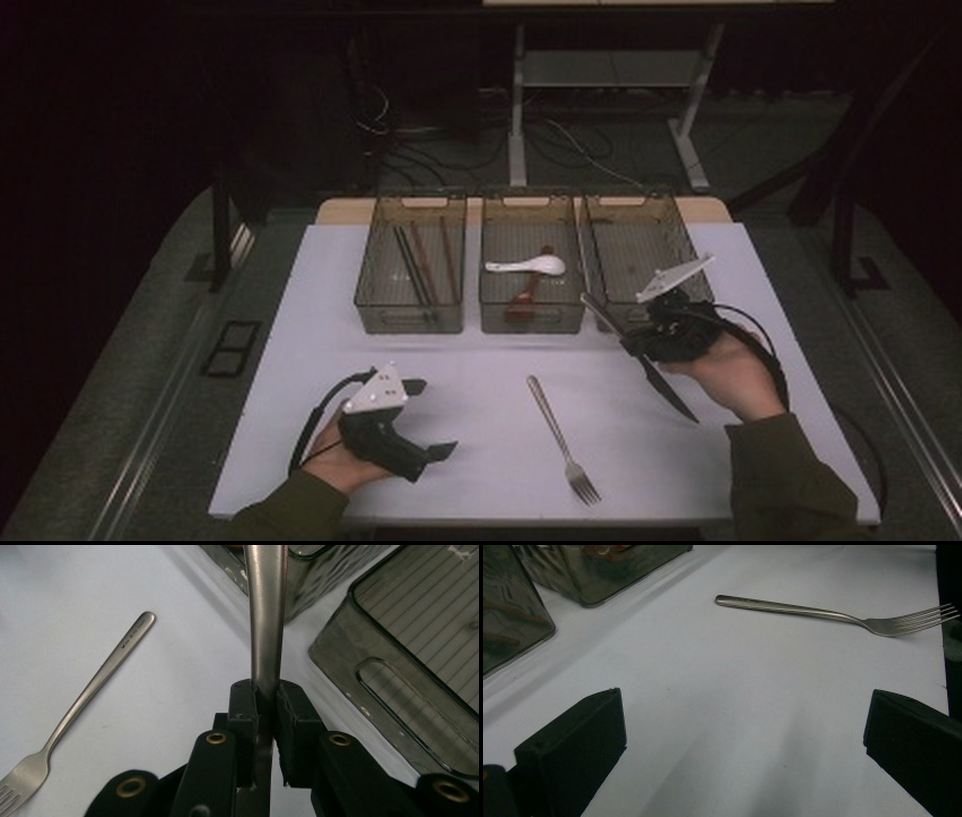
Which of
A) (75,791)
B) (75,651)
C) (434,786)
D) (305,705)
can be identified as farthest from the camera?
(75,651)

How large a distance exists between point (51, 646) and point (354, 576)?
0.263 metres

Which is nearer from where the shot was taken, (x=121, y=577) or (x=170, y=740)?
(x=170, y=740)

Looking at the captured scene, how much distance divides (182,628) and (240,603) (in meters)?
0.053

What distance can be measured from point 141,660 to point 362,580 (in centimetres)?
15.9

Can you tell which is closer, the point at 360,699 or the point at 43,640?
the point at 360,699

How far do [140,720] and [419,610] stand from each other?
245 millimetres

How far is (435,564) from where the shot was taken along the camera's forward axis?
221 mm

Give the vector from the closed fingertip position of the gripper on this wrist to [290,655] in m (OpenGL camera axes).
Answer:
(0.032, 0.027, -0.083)

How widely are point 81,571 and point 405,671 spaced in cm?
26.0

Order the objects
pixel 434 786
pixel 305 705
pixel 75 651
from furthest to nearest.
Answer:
pixel 75 651 → pixel 305 705 → pixel 434 786

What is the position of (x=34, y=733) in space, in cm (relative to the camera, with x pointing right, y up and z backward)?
(-14.9, -3.8, -17.7)

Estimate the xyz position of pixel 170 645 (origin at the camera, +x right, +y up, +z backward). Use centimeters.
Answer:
(-5.6, 2.9, -19.7)

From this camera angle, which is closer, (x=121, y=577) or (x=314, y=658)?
(x=314, y=658)

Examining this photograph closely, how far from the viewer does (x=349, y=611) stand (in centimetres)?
12.7

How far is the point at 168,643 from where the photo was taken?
0.648ft

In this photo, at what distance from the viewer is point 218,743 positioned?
0.213ft

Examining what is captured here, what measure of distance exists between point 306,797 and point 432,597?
0.653ft

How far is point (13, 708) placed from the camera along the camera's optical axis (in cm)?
18.2

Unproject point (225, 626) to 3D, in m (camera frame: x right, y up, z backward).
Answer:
(-0.011, 0.045, -0.202)

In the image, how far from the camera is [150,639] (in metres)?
0.198

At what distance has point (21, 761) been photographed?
17.0 cm

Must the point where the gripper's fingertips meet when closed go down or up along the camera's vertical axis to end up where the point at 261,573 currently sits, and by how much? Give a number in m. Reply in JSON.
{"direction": "up", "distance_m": 0.040}

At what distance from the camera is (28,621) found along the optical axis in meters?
0.203

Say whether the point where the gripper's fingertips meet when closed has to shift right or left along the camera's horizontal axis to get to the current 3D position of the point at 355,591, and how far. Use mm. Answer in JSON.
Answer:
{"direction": "right", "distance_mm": 51}

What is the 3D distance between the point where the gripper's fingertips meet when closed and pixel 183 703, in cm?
8.8

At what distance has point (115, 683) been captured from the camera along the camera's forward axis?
18.8 cm
